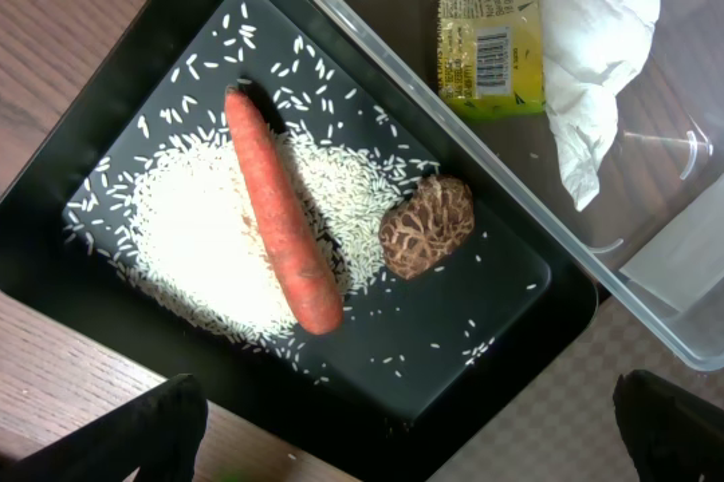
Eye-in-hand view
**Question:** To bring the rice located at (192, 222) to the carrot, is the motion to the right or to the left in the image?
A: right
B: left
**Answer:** A: right

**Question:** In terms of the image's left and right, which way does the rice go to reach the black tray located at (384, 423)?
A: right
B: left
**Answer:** A: right

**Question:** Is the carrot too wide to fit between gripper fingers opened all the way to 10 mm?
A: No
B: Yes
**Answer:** B: Yes

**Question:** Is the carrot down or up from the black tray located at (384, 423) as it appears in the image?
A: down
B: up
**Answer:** B: up

